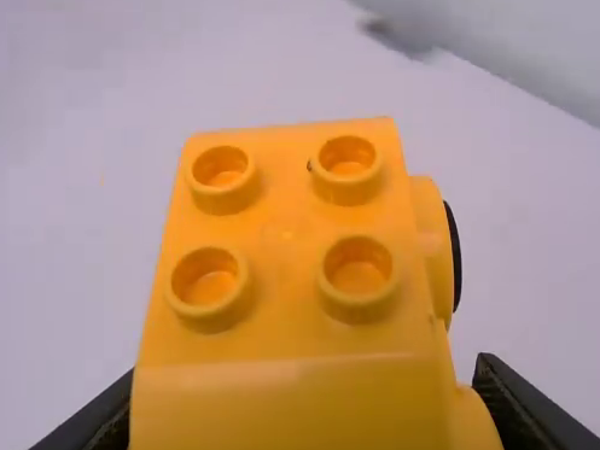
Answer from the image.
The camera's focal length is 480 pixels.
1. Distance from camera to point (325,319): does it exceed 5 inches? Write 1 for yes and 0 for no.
0
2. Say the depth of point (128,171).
12.2 inches
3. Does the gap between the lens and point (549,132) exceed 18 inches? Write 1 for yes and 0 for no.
0
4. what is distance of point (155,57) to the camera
14.8 inches
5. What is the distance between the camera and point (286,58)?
14.9 inches
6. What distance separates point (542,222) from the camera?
11.5 inches
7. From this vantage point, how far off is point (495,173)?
12.4 inches
